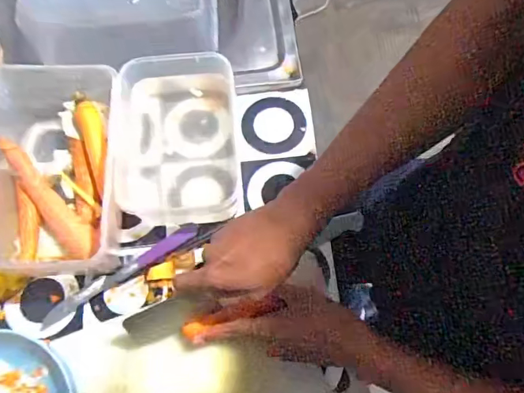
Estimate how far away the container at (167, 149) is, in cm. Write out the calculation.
Endpoints: (174, 54), (174, 225)
Real span ≈ 20.8 cm
Span in the image = 225 − 54 = 171 px
Focal length ≈ 450 px
Depth = focal length × real span / span in the image = 450 × 20.8 / 171 = 54.7 cm
